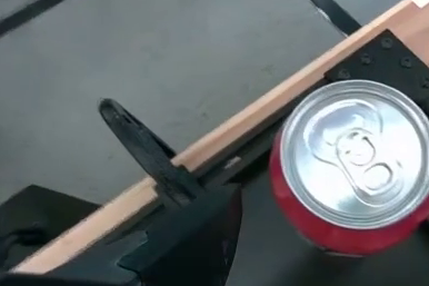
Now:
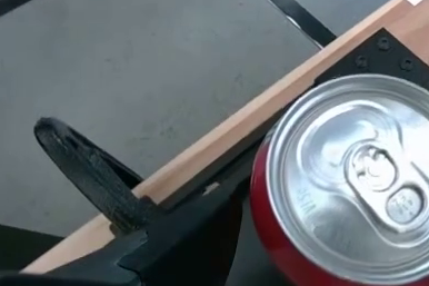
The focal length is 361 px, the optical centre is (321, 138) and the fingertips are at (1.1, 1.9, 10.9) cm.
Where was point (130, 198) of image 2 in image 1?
[169, 166]
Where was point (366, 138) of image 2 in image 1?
[355, 127]
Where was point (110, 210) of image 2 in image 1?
[155, 173]
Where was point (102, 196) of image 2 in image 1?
[150, 162]
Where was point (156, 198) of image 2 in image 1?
[189, 167]
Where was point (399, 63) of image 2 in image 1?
[399, 61]
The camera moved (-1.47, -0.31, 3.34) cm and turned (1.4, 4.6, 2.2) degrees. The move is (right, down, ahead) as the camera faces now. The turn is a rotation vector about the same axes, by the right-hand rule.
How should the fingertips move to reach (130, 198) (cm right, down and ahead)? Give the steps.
In image 1: (169, 166)
Lens distortion: small
With the camera's turn undone = (169, 166) rotated by (-1.4, -4.6, -2.2) degrees = (135, 183)
Shift in y = 183 - 198 = -15 px
Pixels from centre = 183 - 138 = 45 px
Depth = (focal length * move down - pixels from centre * move ahead) / shift = (361 * (-0.31) - 45 * 3.34) / (-15) = (-111.91 - 150.3) / (-15) = -262.21 / (-15) = 17.5 cm
Right of the camera ~ -9.4 cm
Down from the camera ~ 3.0 cm
Offset = (right, down, depth) - fingertips = (-9.4, 3.0, 17.5) - (1.1, 1.9, 10.9) = (-10.5, 1.1, 6.6) cm
If I closed now, would that point be between the fingertips? no
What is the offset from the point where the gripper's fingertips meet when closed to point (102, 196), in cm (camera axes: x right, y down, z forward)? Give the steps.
In image 1: (150, 162)
Lens distortion: small
With the camera's turn undone = (150, 162) rotated by (-1.4, -4.6, -2.2) degrees = (114, 180)
Shift in y = 180 - 196 = -16 px
Pixels from centre = 180 - 138 = 42 px
Depth = (focal length * move down - pixels from centre * move ahead) / shift = (361 * (-0.31) - 42 * 3.34) / (-16) = (-111.91 - 140.28) / (-16) = -252.19 / (-16) = 15.8 cm
Right of the camera = (x - centre x) * depth / focal length = (102 - 321) * 15.8 / 361 = -9.6 cm
Down from the camera = (y - centre y) * depth / focal length = (196 - 138) * 15.8 / 361 = 2.5 cm
Offset = (right, down, depth) - fingertips = (-9.6, 2.5, 15.8) - (1.1, 1.9, 10.9) = (-10.7, 0.6, 4.9) cm
If I closed now, would that point be between the fingertips? no
